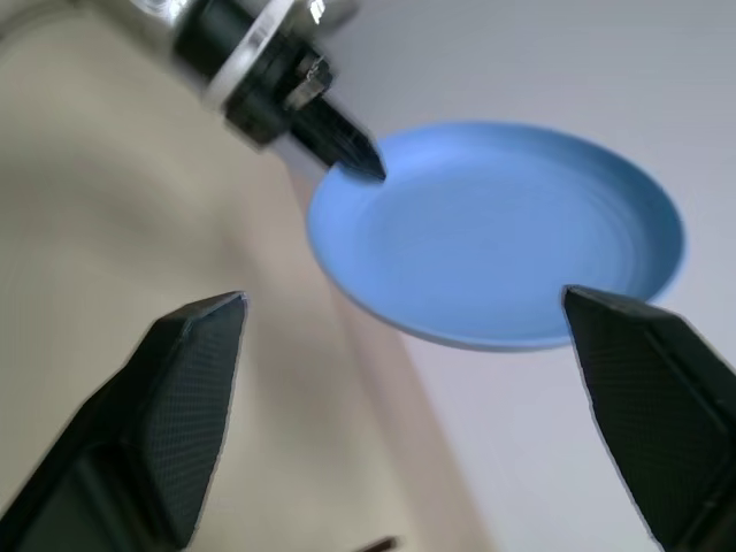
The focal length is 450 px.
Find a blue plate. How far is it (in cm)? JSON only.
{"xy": [506, 230], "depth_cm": 24.7}
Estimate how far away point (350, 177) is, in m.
0.289
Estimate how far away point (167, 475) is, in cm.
6.3
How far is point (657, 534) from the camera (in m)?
0.070
